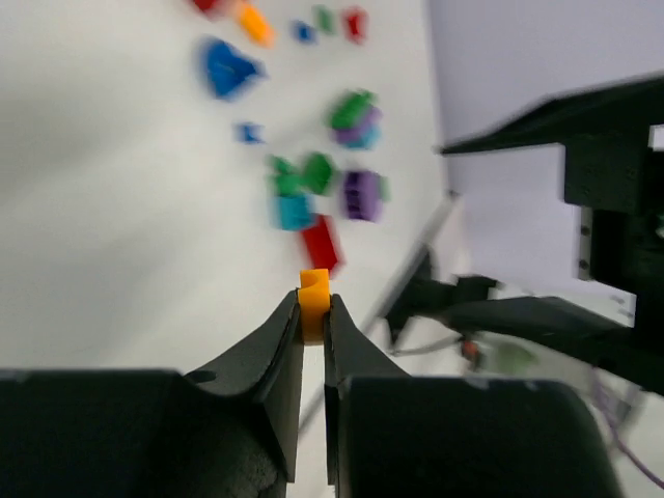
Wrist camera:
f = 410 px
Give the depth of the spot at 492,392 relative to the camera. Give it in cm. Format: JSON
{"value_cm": 3.3}

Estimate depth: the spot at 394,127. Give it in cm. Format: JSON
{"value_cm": 58.5}

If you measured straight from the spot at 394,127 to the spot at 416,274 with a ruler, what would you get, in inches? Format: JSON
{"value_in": 9.6}

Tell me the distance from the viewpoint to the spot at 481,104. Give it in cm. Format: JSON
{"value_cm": 72.7}

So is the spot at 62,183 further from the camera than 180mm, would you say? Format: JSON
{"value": true}

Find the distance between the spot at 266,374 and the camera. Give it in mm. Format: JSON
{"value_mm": 76}

